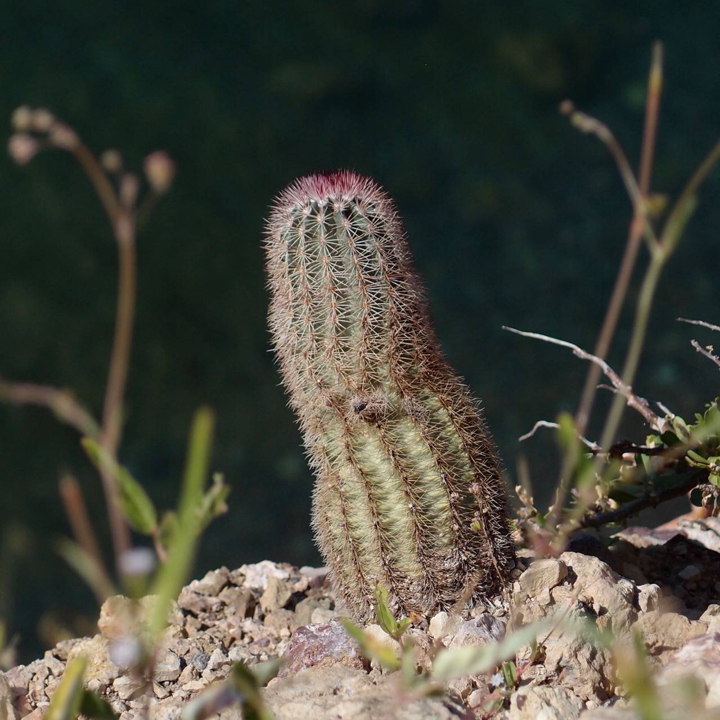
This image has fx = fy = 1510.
Question: Guess how far the spot at pixel <295, 238> is from the lens.
Answer: ~0.632 metres.

Question: How much distance separates the camera from the limestone rock at pixel <321, 648>?
Answer: ~0.632 metres.

Question: What distance separates the pale tan rock at pixel <579, 665> from the camera?
Answer: ~0.588 metres.

Question: Measure how far the pale tan rock at pixel <579, 665> and the limestone rock at pixel <321, 648> are from each other.
Answer: ~0.111 metres.

Question: Depth reading at the spot at pixel <431, 409>?
Answer: ~0.635 metres.

